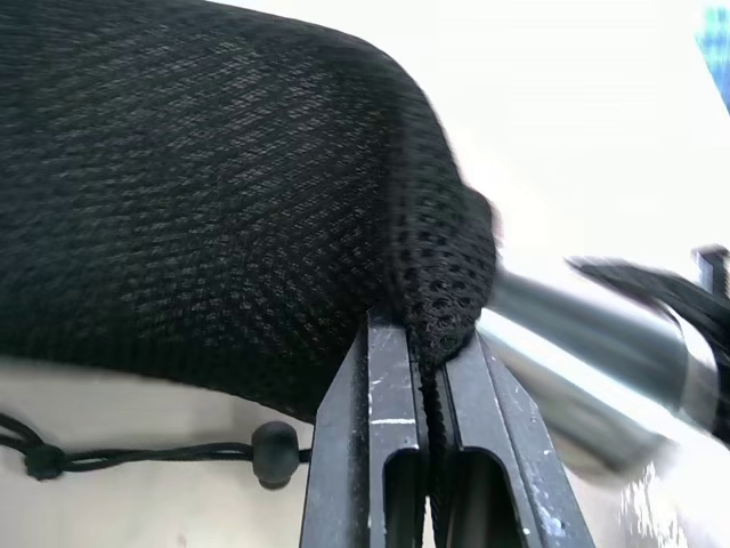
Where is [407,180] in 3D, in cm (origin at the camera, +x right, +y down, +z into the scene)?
(0.8, -1.8, 8.3)

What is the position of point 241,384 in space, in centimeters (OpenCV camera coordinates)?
(-2.6, 2.2, 9.5)

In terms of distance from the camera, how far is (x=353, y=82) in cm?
10.7

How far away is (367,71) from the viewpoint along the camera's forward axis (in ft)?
0.349

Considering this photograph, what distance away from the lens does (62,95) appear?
0.334ft

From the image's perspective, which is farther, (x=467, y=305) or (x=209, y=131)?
(x=209, y=131)

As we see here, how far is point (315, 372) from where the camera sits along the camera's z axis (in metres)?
0.093

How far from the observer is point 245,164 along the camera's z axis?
102 millimetres

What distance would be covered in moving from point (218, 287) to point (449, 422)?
57 millimetres

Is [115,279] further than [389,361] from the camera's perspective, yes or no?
Yes

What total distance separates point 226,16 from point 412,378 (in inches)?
4.12

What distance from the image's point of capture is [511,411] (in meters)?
0.063

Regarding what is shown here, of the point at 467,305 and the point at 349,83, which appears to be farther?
the point at 349,83

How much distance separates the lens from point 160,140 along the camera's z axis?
10.2cm

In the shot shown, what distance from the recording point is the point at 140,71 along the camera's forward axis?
0.106 metres

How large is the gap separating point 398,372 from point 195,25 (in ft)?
0.333

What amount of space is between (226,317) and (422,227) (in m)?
0.045

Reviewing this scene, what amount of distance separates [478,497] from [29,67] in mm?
128

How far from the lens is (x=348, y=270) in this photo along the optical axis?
0.094 metres

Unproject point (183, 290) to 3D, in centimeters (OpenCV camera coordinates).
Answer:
(-3.8, 0.2, 9.4)

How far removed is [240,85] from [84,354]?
7.1 cm
